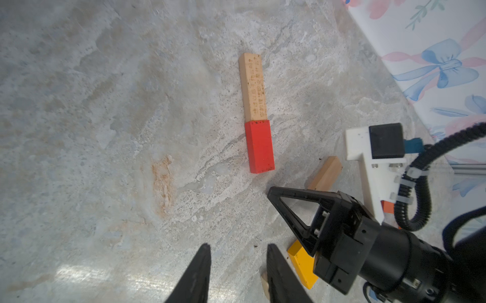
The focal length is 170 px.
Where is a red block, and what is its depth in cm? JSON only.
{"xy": [257, 128], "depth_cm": 20.2}
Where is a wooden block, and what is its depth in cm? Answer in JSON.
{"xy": [250, 60], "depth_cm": 19.9}
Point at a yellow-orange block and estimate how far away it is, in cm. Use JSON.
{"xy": [302, 261], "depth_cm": 23.4}
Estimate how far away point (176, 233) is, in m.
0.172
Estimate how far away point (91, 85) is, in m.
0.143
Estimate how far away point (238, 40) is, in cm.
20.8
